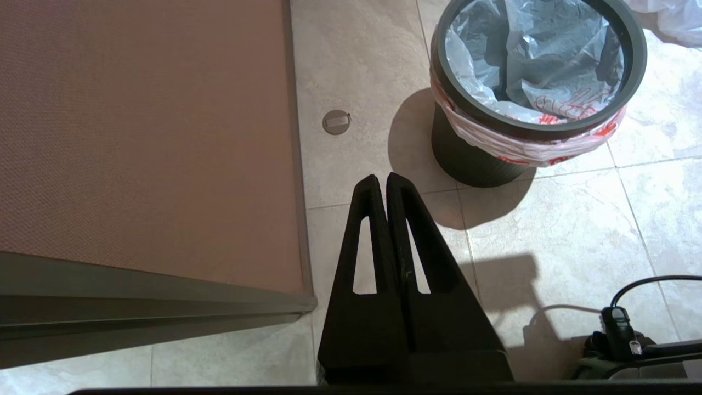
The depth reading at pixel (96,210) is 191 mm.
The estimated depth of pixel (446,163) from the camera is 673 mm.
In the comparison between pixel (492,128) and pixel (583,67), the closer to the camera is pixel (492,128).
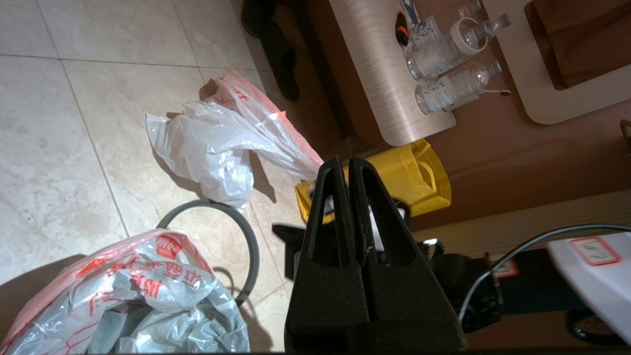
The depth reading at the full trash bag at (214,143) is 632 mm.
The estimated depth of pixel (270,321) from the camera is 772 mm.
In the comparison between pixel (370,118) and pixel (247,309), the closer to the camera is pixel (247,309).
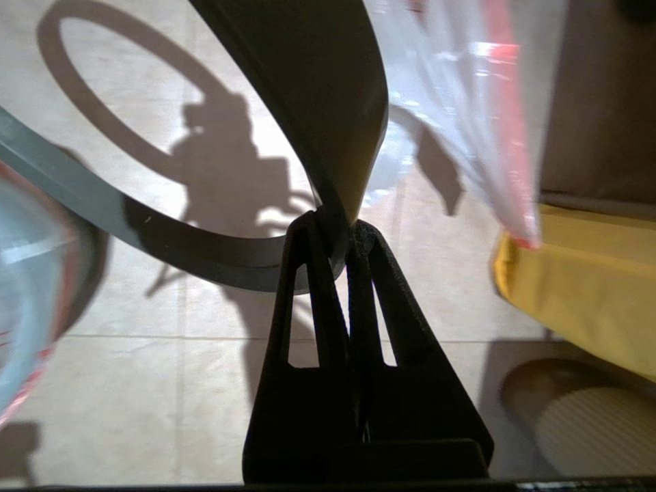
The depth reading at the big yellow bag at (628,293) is 501 mm.
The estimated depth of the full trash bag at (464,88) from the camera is 454 mm.
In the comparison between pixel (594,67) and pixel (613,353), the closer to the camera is pixel (613,353).
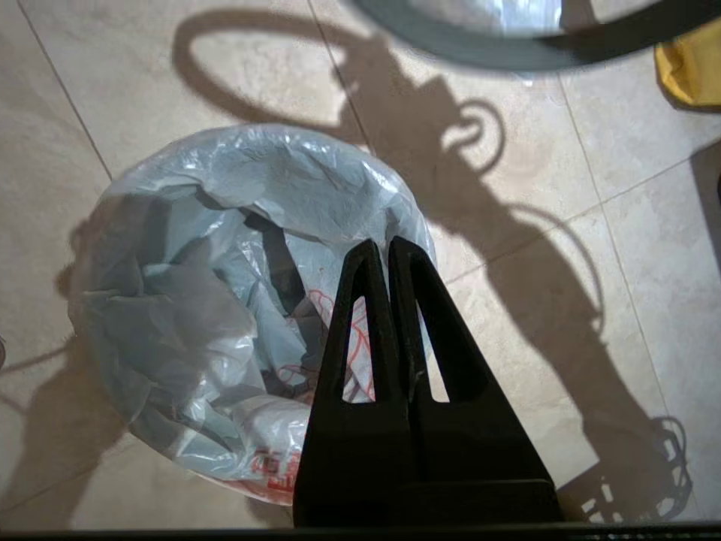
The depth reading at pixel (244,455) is 365 mm.
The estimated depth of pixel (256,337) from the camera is 448 mm.
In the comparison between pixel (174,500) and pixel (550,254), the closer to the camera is pixel (174,500).
